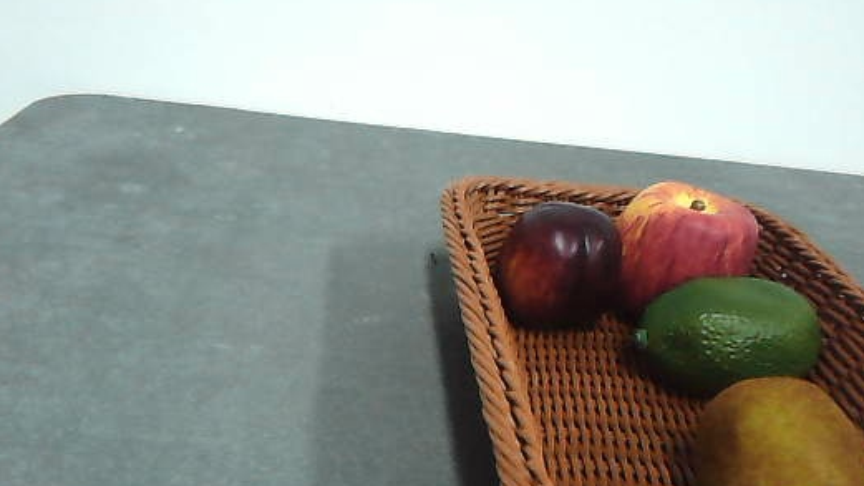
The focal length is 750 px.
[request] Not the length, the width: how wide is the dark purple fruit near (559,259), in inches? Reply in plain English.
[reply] To grasp the dark purple fruit near (559,259), the gripper must open about 2.4 inches.
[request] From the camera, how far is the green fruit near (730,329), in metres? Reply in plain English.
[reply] Measured from the camera, the green fruit near (730,329) is 0.331 metres away.
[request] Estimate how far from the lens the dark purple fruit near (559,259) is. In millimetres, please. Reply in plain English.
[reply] The distance from the camera to the dark purple fruit near (559,259) is 369 millimetres.
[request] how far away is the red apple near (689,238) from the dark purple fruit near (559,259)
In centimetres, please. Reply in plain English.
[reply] The real-world distance between the dark purple fruit near (559,259) and the red apple near (689,238) is approximately 6.4 centimetres.
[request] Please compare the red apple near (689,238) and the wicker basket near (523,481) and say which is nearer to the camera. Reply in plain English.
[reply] In the comparison between the red apple near (689,238) and the wicker basket near (523,481), the closer to the camera is the wicker basket.
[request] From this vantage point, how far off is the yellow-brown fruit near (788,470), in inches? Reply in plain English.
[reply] The yellow-brown fruit near (788,470) has a depth from the camera of 10.0 inches.
